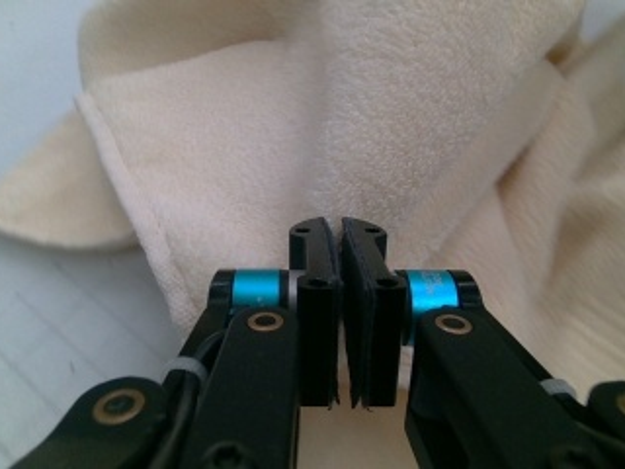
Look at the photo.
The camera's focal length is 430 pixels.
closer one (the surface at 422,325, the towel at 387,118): the surface at 422,325
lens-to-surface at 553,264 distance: 19.5 centimetres
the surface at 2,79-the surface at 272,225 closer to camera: the surface at 272,225
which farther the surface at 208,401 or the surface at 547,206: the surface at 547,206
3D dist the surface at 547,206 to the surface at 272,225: 12.2 centimetres
